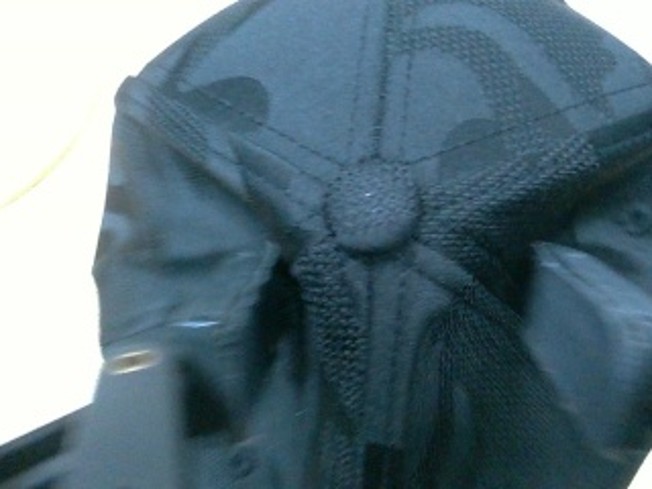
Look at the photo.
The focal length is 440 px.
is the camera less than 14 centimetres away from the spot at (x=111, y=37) no
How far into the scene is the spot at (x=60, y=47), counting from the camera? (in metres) 0.250 metres, roughly.
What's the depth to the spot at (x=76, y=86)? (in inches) Its depth is about 9.5 inches.
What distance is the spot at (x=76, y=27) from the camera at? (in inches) Its depth is about 9.9 inches.
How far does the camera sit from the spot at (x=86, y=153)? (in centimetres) About 23.1 centimetres from the camera.
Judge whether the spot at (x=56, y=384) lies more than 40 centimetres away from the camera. no
